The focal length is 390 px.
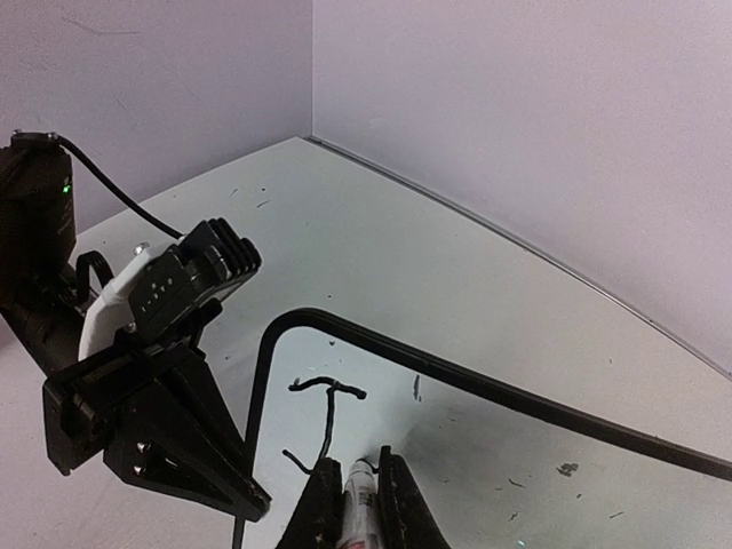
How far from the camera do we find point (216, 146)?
629mm

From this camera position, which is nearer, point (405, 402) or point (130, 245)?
point (405, 402)

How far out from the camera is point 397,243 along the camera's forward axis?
19.54 inches

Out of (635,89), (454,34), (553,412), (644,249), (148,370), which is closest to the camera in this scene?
(553,412)

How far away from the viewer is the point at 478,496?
11.7 centimetres

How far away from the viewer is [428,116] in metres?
0.56

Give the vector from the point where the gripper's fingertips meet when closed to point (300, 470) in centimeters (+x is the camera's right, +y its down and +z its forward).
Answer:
(-2.5, 2.7, 5.1)

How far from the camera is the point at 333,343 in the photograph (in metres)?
0.13

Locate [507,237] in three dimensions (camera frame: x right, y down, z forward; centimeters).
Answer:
(22.1, -5.6, 54.9)

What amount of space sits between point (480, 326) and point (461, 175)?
0.882 ft

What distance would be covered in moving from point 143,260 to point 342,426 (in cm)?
9.4

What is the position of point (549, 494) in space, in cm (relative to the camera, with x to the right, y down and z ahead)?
(6.4, 7.3, 10.7)

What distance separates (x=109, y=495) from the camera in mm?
242

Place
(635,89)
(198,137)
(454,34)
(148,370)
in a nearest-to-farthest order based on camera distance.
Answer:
(148,370)
(635,89)
(454,34)
(198,137)

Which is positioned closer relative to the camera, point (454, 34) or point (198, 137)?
point (454, 34)

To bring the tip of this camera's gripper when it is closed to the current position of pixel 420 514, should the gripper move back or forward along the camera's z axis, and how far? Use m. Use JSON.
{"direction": "back", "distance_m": 0.027}

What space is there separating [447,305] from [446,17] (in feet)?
1.28

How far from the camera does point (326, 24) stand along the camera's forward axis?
605 mm

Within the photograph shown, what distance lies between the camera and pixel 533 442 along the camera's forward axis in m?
0.11

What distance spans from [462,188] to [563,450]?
524 mm

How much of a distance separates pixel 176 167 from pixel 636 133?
0.66 metres

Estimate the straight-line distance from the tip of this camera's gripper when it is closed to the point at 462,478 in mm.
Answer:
45

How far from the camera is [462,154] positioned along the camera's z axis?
554 millimetres

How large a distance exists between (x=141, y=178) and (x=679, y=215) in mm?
753

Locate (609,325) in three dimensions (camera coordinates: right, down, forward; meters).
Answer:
(0.303, 0.060, 0.406)

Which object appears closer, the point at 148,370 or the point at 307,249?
the point at 148,370

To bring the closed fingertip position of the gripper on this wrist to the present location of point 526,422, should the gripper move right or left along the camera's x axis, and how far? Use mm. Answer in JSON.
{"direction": "right", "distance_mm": 49}
